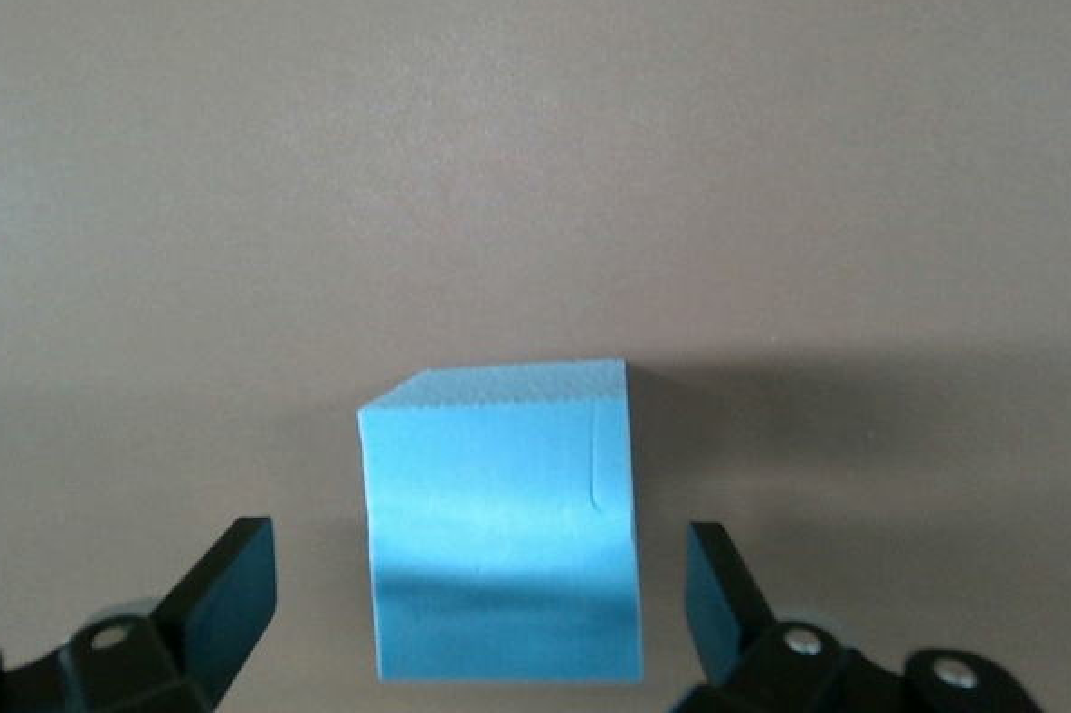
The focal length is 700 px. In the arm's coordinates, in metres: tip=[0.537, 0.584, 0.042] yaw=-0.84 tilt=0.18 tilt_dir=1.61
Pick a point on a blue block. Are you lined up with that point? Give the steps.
Blue block: pixel (498, 476)
Going straight down, the gripper lands at: (486, 536)
Error right in the image ≈ 0.007 m
Error up in the image ≈ 0.019 m
Image right, in the arm's axes = (cos(yaw), sin(yaw)) = (cos(-0.84), sin(-0.84)) = (0.667, -0.745)
Image up, in the arm's axes = (-sin(yaw), cos(yaw)) = (0.745, 0.667)
Move = error right · image right + error up · image up = 0.007 · (0.667, -0.745) + 0.019 · (0.745, 0.667) = (0.019, 0.007) m
New position = tip + move = (0.537, 0.584) + (0.019, 0.007) = (0.556, 0.591) m
Length of the move = √(0.019² + 0.007²) = 0.02025 m
Lined up (within 0.02 m)? 0.02025 ≥ 0.02, so no
